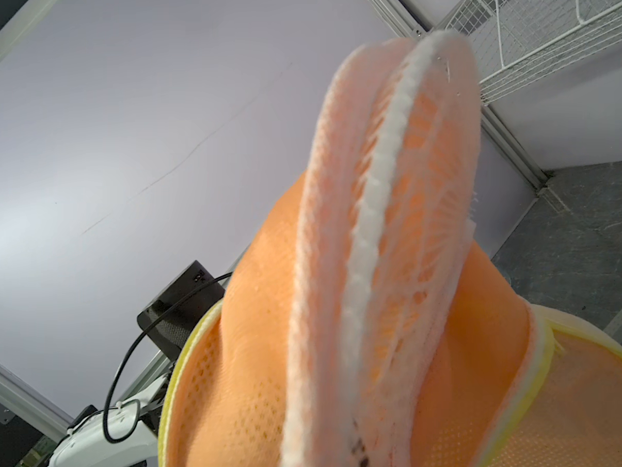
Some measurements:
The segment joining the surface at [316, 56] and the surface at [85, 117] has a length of 45.8 cm.
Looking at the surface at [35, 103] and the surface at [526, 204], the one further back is the surface at [526, 204].
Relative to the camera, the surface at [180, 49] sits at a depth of 68.3 cm.
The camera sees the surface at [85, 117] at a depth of 66.4 cm.
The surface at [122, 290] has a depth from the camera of 68.4 cm.
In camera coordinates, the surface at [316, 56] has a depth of 72.3 cm.
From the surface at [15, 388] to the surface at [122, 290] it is 24.4 cm.
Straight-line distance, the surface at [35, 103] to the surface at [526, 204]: 102.5 cm.
